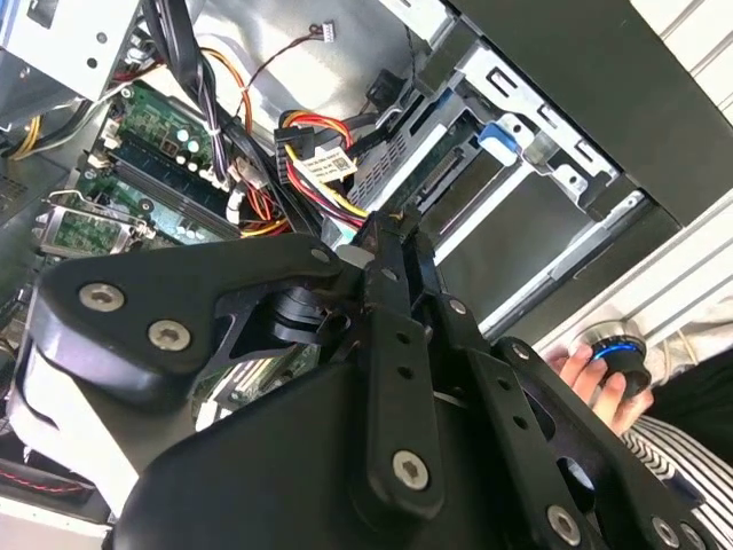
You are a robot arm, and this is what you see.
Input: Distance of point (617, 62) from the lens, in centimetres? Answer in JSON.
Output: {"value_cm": 15.3}
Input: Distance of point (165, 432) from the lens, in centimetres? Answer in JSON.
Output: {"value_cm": 6.6}
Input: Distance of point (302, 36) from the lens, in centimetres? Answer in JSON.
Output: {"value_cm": 30.1}
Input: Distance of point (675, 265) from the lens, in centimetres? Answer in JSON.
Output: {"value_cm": 41.8}
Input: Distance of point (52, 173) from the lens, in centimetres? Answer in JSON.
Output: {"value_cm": 33.0}
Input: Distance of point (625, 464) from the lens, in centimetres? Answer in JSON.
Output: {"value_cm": 9.0}
